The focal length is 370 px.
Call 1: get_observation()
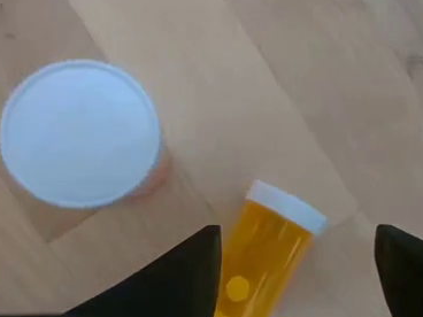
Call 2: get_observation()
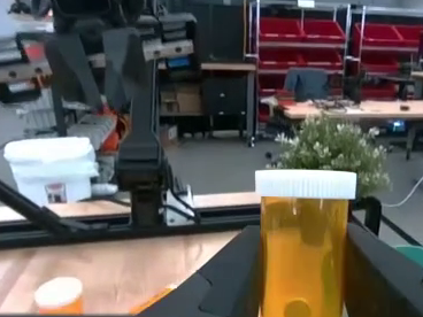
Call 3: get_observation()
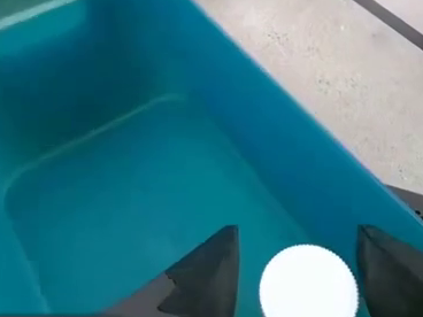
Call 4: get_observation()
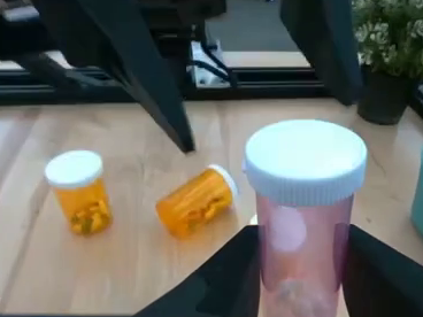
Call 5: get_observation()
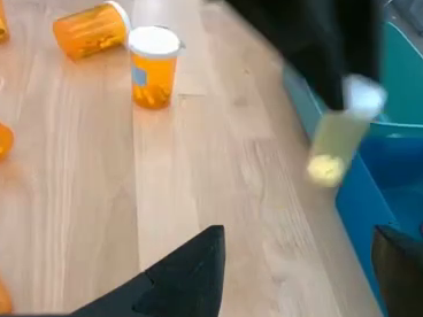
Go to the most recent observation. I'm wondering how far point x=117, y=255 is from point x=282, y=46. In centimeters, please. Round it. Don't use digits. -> Nineteen centimetres.
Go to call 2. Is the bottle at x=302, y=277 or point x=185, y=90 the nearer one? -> The bottle at x=302, y=277.
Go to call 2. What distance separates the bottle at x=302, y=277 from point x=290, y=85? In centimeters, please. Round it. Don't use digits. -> Three hundred sixty centimetres.
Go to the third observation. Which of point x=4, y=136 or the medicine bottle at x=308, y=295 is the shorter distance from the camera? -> The medicine bottle at x=308, y=295.
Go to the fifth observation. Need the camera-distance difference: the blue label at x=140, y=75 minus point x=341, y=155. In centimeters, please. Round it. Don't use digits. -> Sixteen centimetres.
